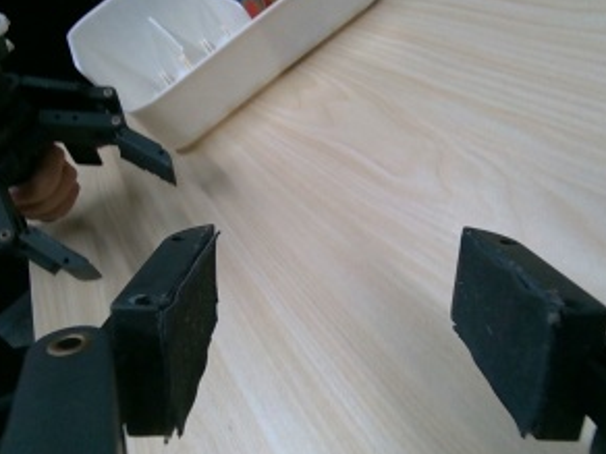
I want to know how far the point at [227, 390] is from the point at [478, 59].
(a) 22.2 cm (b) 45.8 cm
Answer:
a
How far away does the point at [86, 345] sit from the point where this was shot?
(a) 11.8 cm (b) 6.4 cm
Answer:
b
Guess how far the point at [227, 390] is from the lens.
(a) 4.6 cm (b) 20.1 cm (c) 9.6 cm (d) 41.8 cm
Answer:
b
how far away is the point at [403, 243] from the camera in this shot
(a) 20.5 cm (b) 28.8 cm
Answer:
a
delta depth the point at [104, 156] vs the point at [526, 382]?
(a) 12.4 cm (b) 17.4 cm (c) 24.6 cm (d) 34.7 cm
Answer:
d
